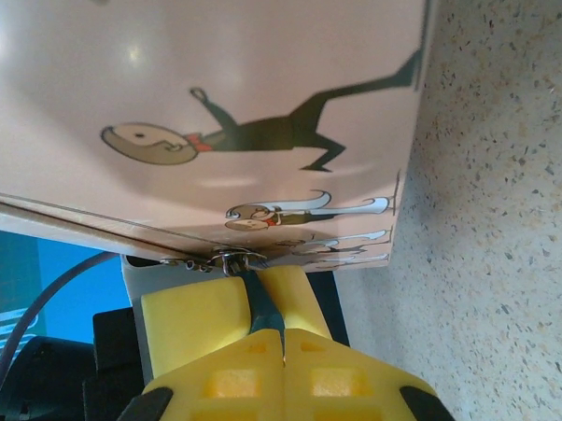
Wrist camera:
Relative to the camera, is the spot at (230,238) farther off than the spot at (117,396)? True or false?
=> false
Pick the farther one: the spot at (500,23) or the spot at (479,128).
=> The more distant is the spot at (479,128).
How far from the camera would you say the spot at (482,23) is? In mm, please. A rough figure will do.
=> The depth is 134 millimeters.
Length of the straight line joining the spot at (482,23) and the spot at (492,31)? In mm, please. A rough figure will do.
=> The distance is about 6 millimeters.
